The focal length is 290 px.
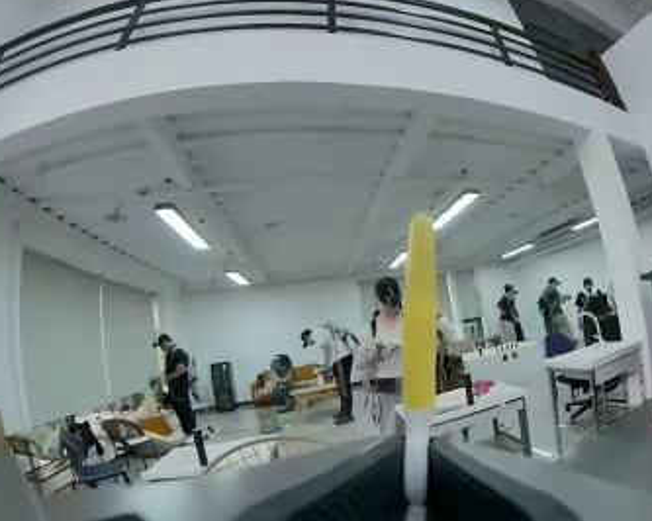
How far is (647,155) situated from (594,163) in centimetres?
98.0

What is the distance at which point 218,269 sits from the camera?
597.6 centimetres

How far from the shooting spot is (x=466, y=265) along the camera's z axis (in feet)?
14.829

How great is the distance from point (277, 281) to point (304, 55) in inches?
188.00

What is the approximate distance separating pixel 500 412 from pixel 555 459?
0.550 m

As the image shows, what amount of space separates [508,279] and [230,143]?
14.362 feet

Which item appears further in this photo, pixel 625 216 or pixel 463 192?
pixel 463 192

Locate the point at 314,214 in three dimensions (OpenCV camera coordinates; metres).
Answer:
(-0.166, -0.619, 4.124)

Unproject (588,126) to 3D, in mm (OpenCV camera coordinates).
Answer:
(2114, -1259, 1787)

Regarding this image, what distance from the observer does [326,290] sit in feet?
19.761

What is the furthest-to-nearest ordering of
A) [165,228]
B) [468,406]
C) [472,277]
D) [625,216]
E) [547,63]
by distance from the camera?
[472,277]
[165,228]
[547,63]
[625,216]
[468,406]

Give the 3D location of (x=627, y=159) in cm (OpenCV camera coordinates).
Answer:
(361.9, -145.5, 240.6)

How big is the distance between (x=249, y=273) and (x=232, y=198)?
262.1 centimetres

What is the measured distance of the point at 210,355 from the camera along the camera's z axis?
5829mm

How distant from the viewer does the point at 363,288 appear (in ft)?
19.827

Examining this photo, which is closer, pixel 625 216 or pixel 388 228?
pixel 625 216

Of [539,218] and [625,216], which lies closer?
[625,216]

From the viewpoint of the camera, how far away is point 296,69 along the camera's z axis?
1680mm

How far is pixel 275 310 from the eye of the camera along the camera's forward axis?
5.981 meters

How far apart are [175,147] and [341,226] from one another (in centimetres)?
270.6

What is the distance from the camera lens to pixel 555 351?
2.585 metres

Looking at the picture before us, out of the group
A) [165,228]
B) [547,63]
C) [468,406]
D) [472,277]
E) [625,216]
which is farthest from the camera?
[472,277]

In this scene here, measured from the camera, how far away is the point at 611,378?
129.6cm
